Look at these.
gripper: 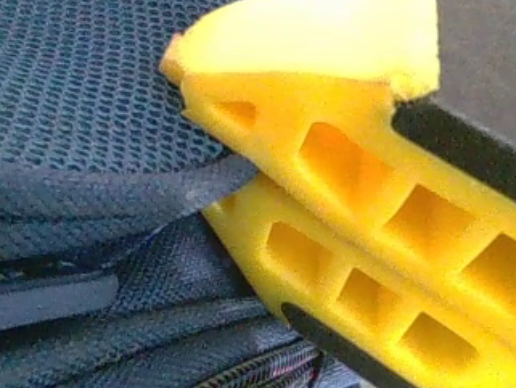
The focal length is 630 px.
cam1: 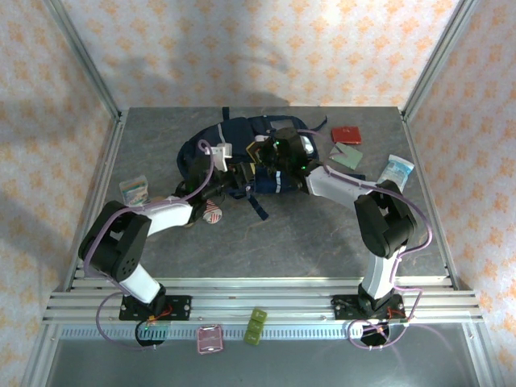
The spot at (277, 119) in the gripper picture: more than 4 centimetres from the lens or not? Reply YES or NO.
YES
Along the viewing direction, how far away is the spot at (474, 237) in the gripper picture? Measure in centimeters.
It's about 7.1 centimetres away.
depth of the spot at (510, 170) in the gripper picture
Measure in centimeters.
The depth is 6.4 centimetres.
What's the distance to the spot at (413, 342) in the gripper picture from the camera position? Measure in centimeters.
Approximately 8.9 centimetres.
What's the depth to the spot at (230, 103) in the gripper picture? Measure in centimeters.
That's 8.0 centimetres.
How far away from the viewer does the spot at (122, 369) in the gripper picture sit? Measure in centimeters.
Its depth is about 7.9 centimetres.
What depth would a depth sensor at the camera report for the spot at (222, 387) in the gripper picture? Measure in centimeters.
I'd estimate 8.9 centimetres.
